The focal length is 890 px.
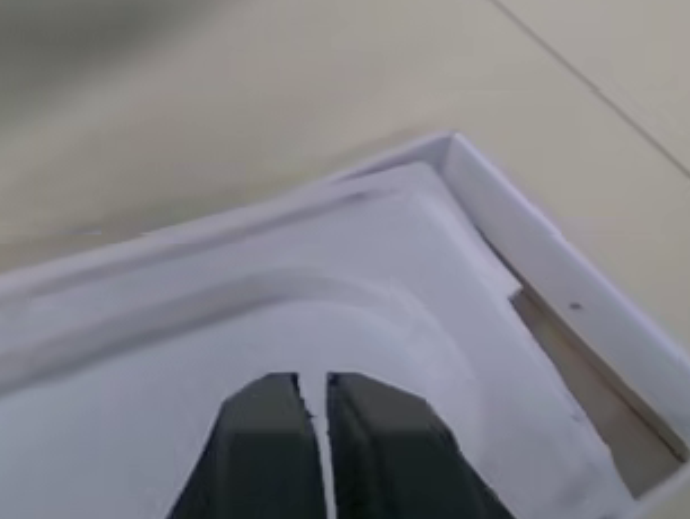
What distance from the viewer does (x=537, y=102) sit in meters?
0.26

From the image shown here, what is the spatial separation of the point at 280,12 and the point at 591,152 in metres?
0.10

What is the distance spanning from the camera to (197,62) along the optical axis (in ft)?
0.82

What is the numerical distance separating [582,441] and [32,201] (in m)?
0.13

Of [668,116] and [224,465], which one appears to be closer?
[224,465]

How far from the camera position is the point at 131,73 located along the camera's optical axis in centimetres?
24.2

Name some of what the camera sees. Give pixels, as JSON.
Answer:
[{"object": "moulded insert", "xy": [89, 481]}]

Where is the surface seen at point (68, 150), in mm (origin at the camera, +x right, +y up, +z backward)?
(-69, 27, -220)

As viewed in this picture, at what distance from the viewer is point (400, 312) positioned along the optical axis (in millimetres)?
192

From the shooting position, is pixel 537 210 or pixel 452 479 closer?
pixel 452 479

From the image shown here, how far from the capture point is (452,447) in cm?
7.7

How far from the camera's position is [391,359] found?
18.4 cm

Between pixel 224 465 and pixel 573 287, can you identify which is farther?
pixel 573 287

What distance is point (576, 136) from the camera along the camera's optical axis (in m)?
0.26

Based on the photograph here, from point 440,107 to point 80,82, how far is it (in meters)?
0.10

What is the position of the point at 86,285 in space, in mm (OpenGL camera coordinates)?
(-52, -5, -175)

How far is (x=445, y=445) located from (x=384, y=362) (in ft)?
0.35

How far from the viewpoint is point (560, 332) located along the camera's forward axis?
0.21 m
